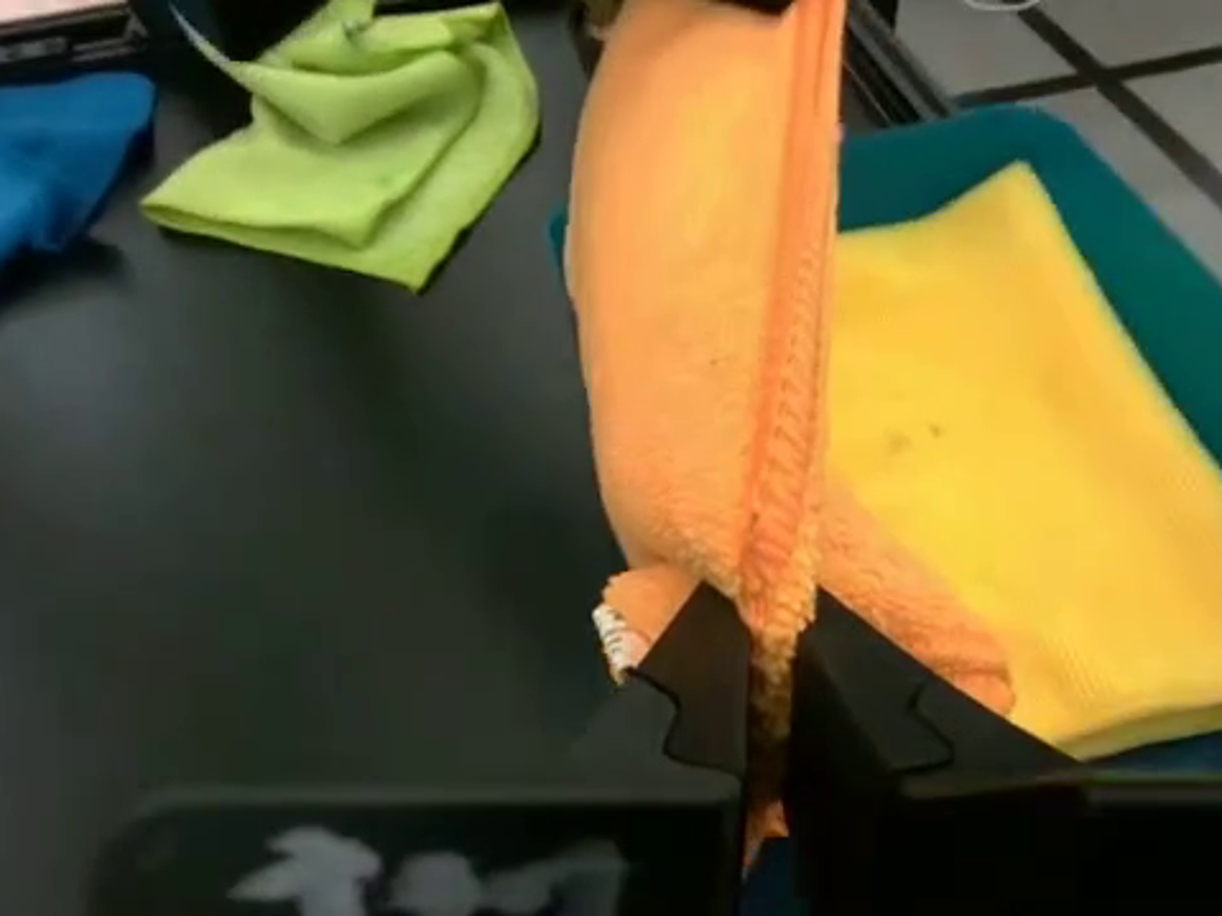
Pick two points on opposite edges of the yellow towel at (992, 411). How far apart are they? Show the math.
Actual span ≈ 20.0 cm
Opposite edges: (872, 230), (1205, 732)
Apparent span = sqrt((1205 - 872)^2 + (732 - 230)^2) = 602 px
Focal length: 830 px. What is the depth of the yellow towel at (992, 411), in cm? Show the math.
Distance from the camera = focal length * actual span / apparent span = 830 * 20.0 / 602 = 27.6 cm
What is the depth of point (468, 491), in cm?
29.7
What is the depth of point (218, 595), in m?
0.28
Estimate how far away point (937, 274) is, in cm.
30.3
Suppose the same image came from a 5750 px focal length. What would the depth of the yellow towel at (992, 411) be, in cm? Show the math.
Distance from the camera = focal length * actual span / apparent span = 5750 * 20.0 / 602 = 191.0 cm
